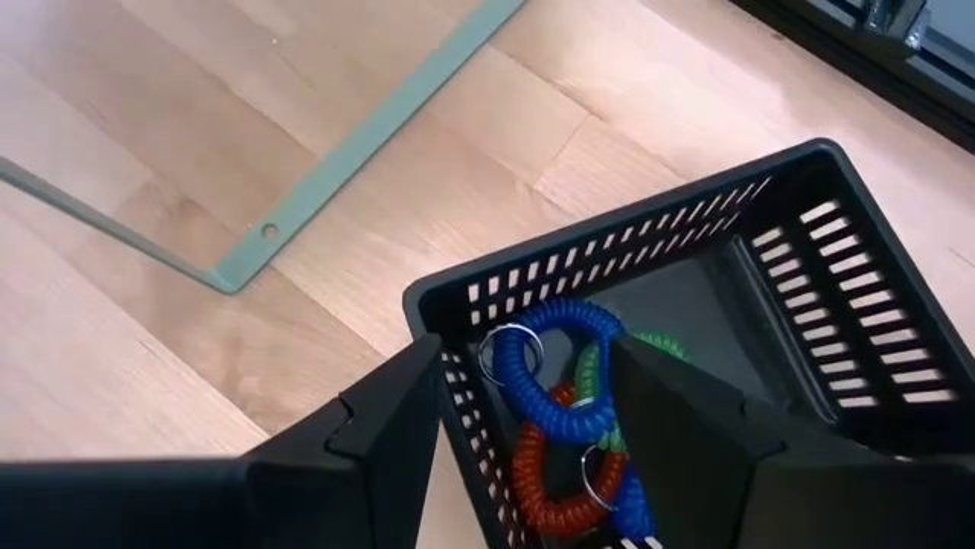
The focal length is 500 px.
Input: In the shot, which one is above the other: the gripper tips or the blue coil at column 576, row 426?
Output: the gripper tips
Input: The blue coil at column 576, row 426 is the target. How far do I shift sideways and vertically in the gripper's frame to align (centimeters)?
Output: 1.8 centimeters right; 4.6 centimeters down
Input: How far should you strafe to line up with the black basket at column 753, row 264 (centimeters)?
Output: 10.1 centimeters right
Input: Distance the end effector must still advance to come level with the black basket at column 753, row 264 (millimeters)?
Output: about 99 millimeters
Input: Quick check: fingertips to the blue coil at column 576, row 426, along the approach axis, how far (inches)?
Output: about 1.4 inches
